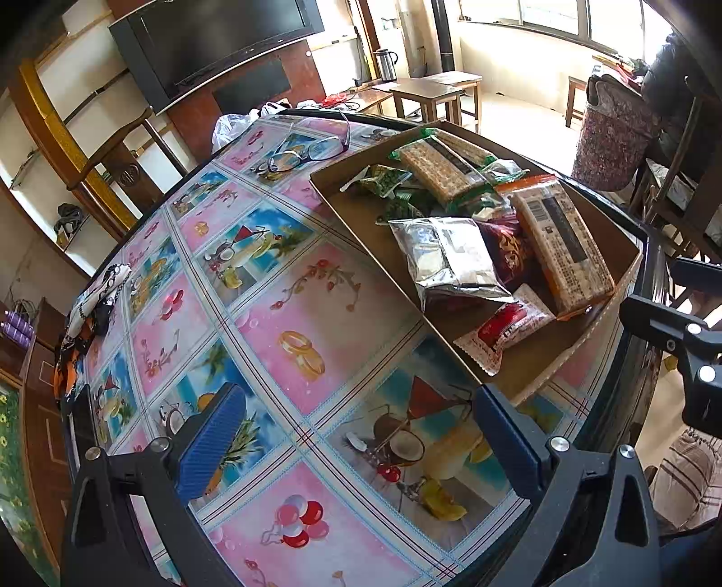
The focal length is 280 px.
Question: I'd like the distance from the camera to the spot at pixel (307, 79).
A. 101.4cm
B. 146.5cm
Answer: B

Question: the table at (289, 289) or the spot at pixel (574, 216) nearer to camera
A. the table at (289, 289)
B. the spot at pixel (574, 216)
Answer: B

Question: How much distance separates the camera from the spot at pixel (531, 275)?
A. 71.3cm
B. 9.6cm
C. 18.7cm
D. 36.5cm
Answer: C

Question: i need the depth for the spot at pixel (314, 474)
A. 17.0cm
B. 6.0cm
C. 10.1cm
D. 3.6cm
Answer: A

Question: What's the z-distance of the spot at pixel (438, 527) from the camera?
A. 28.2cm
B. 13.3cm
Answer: B

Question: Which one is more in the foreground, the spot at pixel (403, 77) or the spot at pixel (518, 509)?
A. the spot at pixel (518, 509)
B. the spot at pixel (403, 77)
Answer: A

